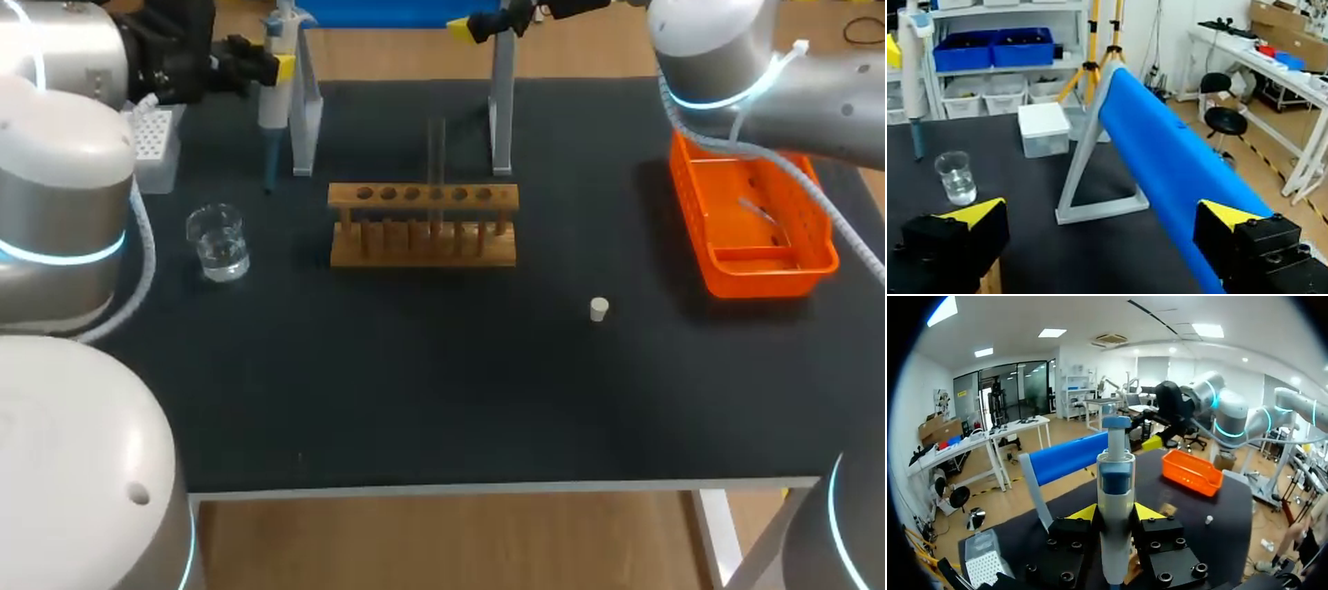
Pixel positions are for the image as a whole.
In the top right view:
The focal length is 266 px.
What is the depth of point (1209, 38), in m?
2.100
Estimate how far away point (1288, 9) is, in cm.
284.5
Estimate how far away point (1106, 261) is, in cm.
35.3
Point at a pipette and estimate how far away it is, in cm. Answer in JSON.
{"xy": [916, 74], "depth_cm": 21.6}
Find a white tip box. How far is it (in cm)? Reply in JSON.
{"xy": [1043, 130], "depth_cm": 55.0}
